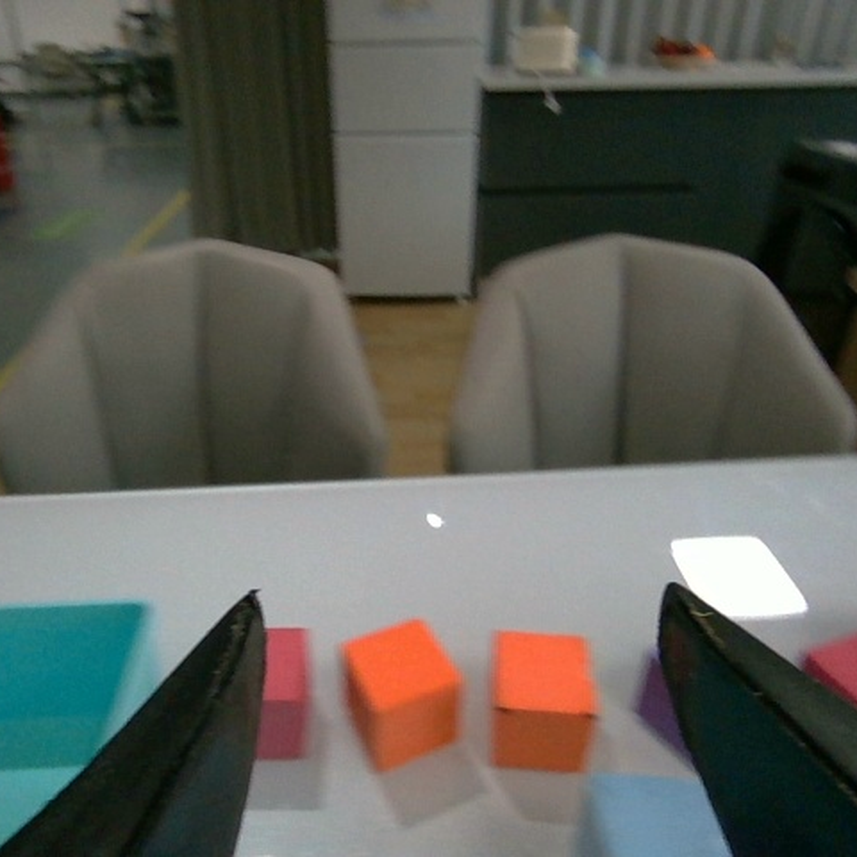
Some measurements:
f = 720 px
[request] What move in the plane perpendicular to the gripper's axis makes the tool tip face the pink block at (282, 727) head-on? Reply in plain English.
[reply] 66 mm to the left and 304 mm down, then it's aligned.
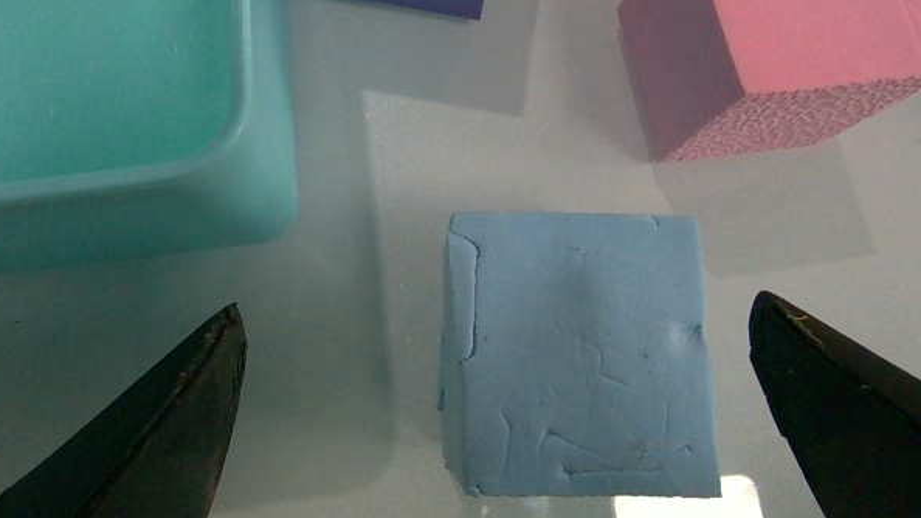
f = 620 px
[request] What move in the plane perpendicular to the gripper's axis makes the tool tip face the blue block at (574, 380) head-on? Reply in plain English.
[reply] 24 mm to the right and 37 mm down, then it's aligned.
